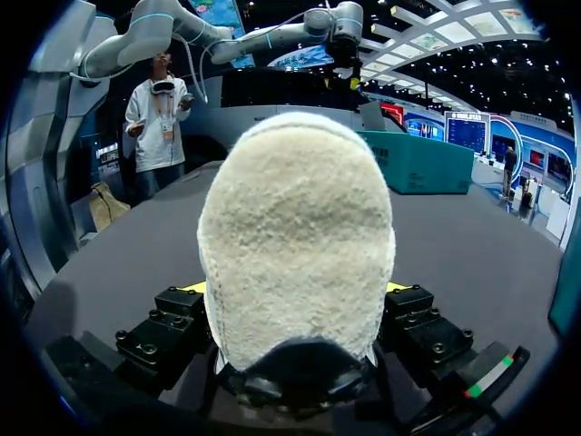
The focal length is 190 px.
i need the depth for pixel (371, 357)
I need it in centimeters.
6.2

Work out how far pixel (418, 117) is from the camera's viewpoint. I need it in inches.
177.1

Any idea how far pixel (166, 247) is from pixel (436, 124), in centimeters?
692.6

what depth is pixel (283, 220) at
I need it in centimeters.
5.3

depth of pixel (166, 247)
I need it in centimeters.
20.1

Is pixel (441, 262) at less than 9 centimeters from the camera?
no

